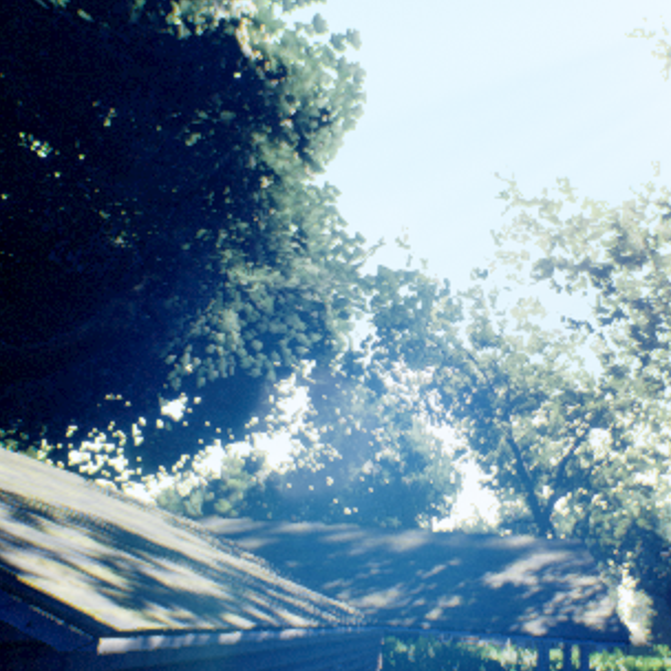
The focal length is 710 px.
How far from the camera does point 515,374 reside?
128 ft

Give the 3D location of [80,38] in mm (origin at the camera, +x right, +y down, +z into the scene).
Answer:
(-5605, -6809, 17207)

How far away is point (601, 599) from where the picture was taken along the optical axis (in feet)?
44.2

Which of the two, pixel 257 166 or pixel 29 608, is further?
pixel 257 166

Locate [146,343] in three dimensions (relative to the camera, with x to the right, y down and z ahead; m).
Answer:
(-6.67, 0.24, 27.72)

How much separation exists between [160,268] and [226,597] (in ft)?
61.8

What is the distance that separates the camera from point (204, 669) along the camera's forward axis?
8182 millimetres

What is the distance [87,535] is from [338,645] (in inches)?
419

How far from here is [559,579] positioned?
48.1 ft

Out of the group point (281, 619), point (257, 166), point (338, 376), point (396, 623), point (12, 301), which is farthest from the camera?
point (338, 376)

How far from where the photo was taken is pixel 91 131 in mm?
17783

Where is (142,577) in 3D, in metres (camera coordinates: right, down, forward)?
(-1.31, 1.72, 5.38)

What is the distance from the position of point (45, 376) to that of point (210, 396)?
649cm

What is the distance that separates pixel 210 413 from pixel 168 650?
18797 millimetres

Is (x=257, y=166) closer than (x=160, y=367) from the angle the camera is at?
Yes

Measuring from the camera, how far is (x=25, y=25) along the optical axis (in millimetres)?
16967

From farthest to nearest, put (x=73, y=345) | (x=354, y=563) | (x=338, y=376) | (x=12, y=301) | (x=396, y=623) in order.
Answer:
(x=338, y=376) → (x=12, y=301) → (x=73, y=345) → (x=354, y=563) → (x=396, y=623)

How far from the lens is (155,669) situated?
7021 mm

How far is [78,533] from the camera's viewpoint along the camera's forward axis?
6.28 meters

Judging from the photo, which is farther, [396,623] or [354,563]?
[354,563]

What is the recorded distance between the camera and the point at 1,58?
16.8m

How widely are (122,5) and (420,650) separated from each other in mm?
22020

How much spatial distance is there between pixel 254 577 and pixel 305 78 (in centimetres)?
1440
